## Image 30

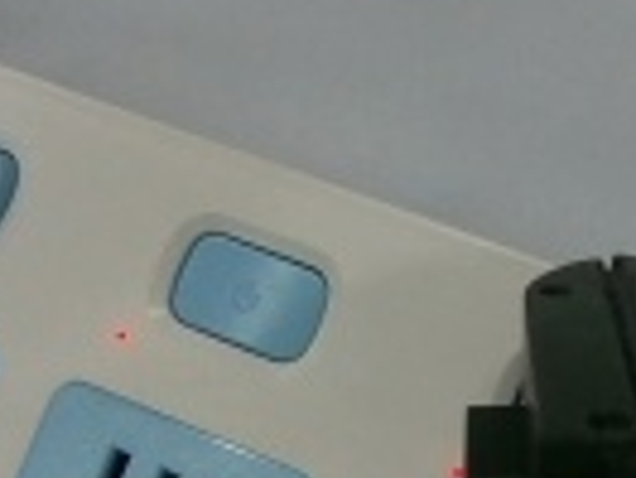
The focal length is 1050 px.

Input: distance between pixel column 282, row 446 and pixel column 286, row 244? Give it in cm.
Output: 2.3cm
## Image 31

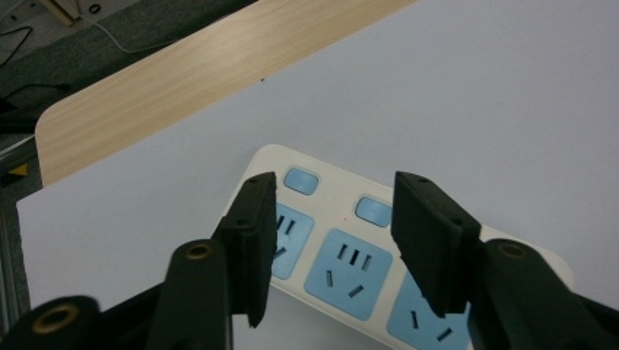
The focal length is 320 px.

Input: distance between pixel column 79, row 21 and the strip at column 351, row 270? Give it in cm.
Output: They're about 170.5cm apart.
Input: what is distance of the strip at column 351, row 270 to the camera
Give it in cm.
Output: Roughly 15.3cm.
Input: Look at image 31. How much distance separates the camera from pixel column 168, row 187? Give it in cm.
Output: About 21.7cm from the camera.
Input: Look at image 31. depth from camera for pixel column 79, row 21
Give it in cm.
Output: About 134.0cm.
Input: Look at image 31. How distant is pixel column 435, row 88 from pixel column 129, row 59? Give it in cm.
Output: My estimate is 133.1cm.
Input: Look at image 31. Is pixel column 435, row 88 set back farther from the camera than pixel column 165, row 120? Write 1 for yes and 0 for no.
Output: 0
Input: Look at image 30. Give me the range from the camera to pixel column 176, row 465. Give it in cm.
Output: Its depth is about 12.1cm.
